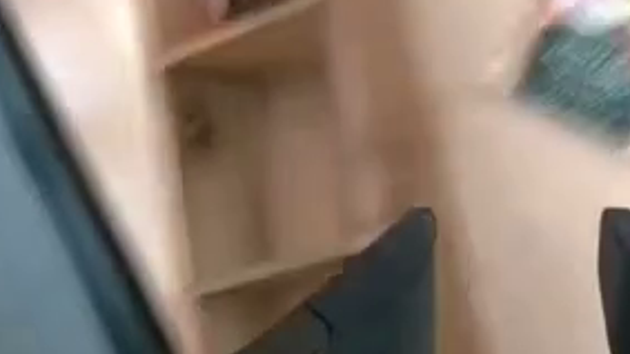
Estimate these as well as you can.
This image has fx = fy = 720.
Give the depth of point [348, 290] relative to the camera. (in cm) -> It's about 7.8 centimetres away.
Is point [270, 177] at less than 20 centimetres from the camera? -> no
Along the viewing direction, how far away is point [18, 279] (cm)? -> Depth: 35.6 centimetres.
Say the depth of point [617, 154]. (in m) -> 0.209 metres from the camera.
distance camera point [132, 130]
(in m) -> 0.327 metres, roughly.
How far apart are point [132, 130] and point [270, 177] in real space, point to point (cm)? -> Around 8.7 centimetres.
